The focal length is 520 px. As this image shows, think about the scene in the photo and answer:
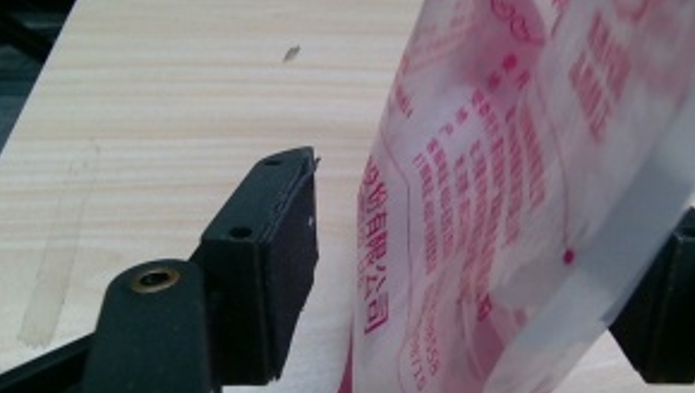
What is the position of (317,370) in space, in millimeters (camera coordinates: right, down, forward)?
(-8, 51, 157)

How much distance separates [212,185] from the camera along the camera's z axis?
0.207m

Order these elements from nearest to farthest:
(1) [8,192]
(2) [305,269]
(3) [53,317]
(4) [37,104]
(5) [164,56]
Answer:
(2) [305,269], (3) [53,317], (1) [8,192], (4) [37,104], (5) [164,56]

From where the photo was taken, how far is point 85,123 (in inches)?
8.95

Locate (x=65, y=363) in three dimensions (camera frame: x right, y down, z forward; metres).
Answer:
(-0.035, 0.021, 0.071)

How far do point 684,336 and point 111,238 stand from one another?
174 millimetres

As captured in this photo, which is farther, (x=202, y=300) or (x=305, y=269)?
(x=305, y=269)

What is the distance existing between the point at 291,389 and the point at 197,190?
8.7 cm

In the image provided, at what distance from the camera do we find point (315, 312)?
0.171m

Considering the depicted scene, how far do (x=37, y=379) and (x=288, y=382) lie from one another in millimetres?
94

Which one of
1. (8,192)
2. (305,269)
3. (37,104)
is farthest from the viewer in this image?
(37,104)

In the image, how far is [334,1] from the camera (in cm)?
31.5

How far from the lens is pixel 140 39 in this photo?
0.272 metres

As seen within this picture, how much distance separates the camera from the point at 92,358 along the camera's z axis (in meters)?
0.061

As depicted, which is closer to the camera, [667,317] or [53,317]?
[667,317]

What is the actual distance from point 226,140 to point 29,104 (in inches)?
3.38

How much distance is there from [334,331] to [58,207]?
10.9 cm

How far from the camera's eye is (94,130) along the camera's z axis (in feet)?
0.737

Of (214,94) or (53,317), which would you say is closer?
(53,317)

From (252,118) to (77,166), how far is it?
69 millimetres

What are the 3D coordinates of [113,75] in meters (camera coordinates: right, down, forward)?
(-0.106, -0.056, 0.251)

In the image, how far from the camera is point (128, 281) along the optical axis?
75 mm

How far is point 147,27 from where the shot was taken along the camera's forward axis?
0.280 meters
